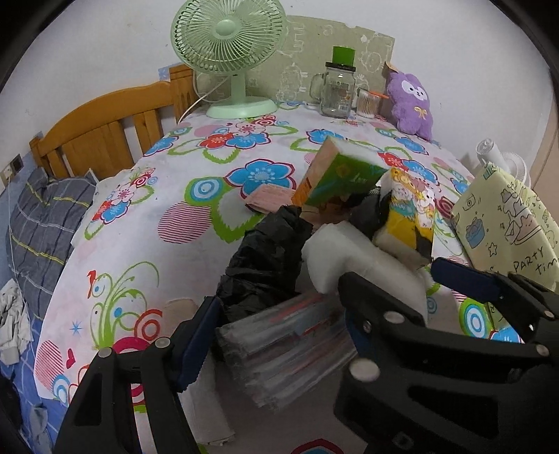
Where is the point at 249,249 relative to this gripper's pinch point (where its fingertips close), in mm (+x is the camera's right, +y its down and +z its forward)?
(-20, -31, 3)

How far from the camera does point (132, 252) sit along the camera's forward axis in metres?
0.166

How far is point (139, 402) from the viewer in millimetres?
88

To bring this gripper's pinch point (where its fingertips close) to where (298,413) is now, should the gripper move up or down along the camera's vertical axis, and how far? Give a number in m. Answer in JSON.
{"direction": "down", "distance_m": 0.065}

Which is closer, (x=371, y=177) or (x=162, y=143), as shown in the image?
(x=371, y=177)

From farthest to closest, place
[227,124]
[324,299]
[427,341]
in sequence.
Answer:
[227,124], [324,299], [427,341]

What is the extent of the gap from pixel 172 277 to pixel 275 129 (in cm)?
32.1

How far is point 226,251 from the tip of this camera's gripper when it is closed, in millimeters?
68

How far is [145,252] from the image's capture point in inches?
6.57

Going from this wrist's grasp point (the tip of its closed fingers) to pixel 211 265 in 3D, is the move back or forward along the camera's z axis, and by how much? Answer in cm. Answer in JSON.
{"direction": "forward", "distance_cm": 3.3}

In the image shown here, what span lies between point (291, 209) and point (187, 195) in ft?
0.453

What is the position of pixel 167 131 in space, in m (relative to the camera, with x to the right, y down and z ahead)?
(-0.375, -0.370, 0.560)

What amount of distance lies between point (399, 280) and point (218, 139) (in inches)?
13.38

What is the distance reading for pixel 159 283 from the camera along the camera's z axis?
149mm

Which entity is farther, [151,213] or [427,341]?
[151,213]

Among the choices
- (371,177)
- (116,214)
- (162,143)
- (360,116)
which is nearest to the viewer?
(371,177)

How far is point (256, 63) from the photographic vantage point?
1.005 ft

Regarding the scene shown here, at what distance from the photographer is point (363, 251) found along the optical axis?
111 mm

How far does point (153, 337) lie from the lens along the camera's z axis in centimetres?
12.1

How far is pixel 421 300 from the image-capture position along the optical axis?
107 mm

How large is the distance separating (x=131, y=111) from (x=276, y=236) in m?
0.704

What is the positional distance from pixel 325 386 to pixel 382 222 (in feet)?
0.374

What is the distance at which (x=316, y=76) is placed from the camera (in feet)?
1.470

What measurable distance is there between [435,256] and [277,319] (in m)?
0.179

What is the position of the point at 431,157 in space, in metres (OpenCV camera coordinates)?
(0.324, -0.188, 0.355)

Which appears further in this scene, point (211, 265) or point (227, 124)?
point (227, 124)

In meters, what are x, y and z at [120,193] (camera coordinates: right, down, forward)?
(-0.215, -0.068, 0.223)
